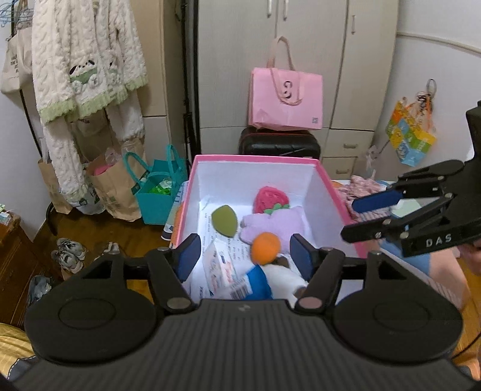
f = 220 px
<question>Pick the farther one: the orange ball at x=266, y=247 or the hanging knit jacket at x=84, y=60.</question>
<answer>The hanging knit jacket.</answer>
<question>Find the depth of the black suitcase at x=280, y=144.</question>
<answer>About 92.3cm.</answer>
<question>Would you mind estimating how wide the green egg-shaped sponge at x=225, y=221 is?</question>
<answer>About 4.0cm.</answer>
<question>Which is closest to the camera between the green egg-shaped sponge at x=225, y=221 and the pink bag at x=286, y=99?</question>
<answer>The green egg-shaped sponge.</answer>
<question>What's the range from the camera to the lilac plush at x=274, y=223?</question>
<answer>About 34.4cm.</answer>
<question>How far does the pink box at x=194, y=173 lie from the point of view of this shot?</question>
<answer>About 32.9cm.</answer>
